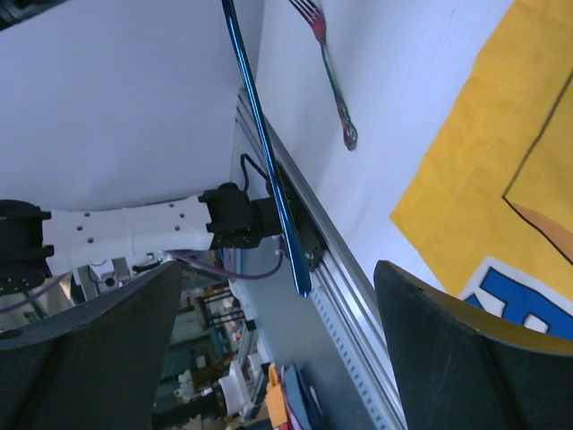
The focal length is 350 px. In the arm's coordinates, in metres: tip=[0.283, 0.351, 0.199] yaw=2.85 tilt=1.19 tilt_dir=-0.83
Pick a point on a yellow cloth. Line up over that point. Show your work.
Yellow cloth: at (490, 193)
Spot straight below the gripper: (536, 207)
Error right in the image ≈ -0.033 m
Error up in the image ≈ 0.001 m
Image right, in the arm's axes = (cos(yaw), sin(yaw)) = (cos(2.85), sin(2.85)) = (-0.958, 0.287)
Image up, in the arm's axes = (-sin(yaw), cos(yaw)) = (-0.287, -0.958)
Move = error right × image right + error up × image up = -0.033 × (-0.958, 0.287) + 0.001 × (-0.287, -0.958) = (0.031, -0.010) m
Goal = tip + move = (0.283, 0.351) + (0.031, -0.010) = (0.314, 0.341) m
Distance to move = √(0.031² + (-0.010)²) = 0.033 m
Lined up to begin with (within 0.02 m)? 0.033 ≥ 0.02, so no
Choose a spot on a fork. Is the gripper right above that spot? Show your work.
Fork: at (313, 15)
Spot straight below the gripper: (536, 207)
Error right in the image ≈ -0.291 m
Error up in the image ≈ 0.144 m
Image right, in the arm's axes = (cos(yaw), sin(yaw)) = (cos(2.85), sin(2.85)) = (-0.958, 0.287)
Image up, in the arm's axes = (-sin(yaw), cos(yaw)) = (-0.287, -0.958)
Move = error right × image right + error up × image up = -0.291 × (-0.958, 0.287) + 0.144 × (-0.287, -0.958) = (0.237, -0.221) m
Goal = tip + move = (0.283, 0.351) + (0.237, -0.221) = (0.520, 0.130) m
Distance to move = √(0.237² + (-0.221)²) = 0.324 m
Lined up (within 0.02 m)? 0.324 ≥ 0.02, so no
